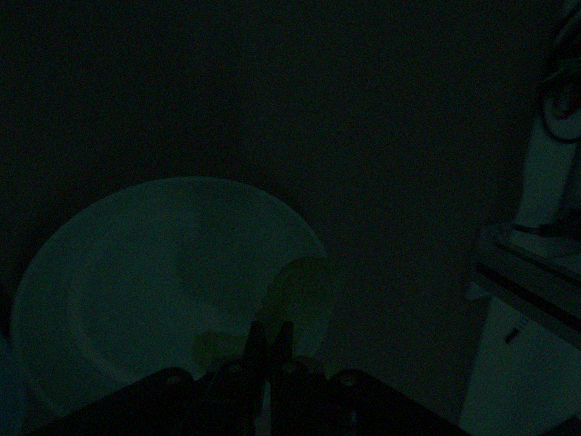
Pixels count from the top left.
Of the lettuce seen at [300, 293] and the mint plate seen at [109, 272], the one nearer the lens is the lettuce.
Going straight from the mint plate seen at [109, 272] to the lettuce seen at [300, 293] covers 12.3 centimeters.
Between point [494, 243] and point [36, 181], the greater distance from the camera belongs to point [494, 243].
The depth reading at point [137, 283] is 22.5 centimeters.
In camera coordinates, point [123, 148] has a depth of 20.3 centimeters.
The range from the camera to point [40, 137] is 18.7 centimeters.
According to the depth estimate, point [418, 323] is 34.5 centimeters from the camera.
